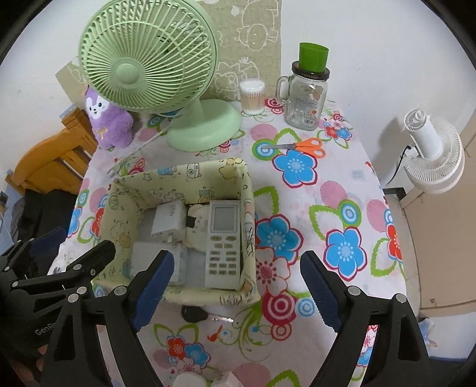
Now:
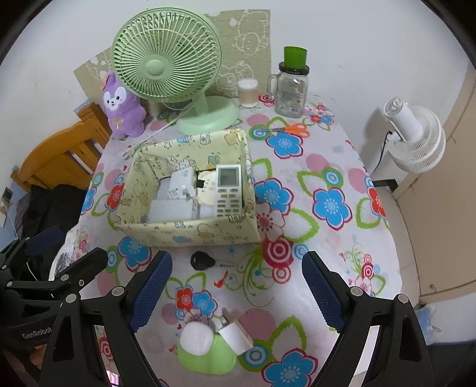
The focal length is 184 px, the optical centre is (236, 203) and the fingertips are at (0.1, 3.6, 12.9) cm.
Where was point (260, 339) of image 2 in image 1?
out of view
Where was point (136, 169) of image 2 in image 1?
[113, 207]
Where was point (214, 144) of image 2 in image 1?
[206, 177]
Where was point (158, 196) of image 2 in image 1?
[142, 236]
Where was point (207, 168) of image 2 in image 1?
[199, 202]
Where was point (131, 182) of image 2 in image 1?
[108, 224]
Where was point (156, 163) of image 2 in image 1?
[138, 194]
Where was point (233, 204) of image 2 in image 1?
[230, 257]
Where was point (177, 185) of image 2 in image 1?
[161, 228]
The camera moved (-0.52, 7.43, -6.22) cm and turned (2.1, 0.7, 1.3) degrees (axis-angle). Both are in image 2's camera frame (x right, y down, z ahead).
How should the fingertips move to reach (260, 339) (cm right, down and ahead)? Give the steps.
In image 1: out of view, so can't triangulate
Depth: about 21.4 cm
Right of the camera: about 3.5 cm
Down from the camera: about 19.9 cm
From the fingertips = (right, down, depth) - fingertips = (3.5, 19.9, 21.4) - (0.1, 3.6, 12.9) = (3.4, 16.3, 8.5) cm
Between the fingers? no
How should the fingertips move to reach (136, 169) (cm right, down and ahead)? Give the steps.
In image 1: (113, 207)
Lens distortion: too large to triangulate
Depth: about 27.3 cm
Right of the camera: about -16.8 cm
Down from the camera: about -5.7 cm
From the fingertips = (right, down, depth) - fingertips = (-16.8, -5.7, 27.3) - (0.1, 3.6, 12.9) = (-16.9, -9.3, 14.4) cm
Between the fingers? no
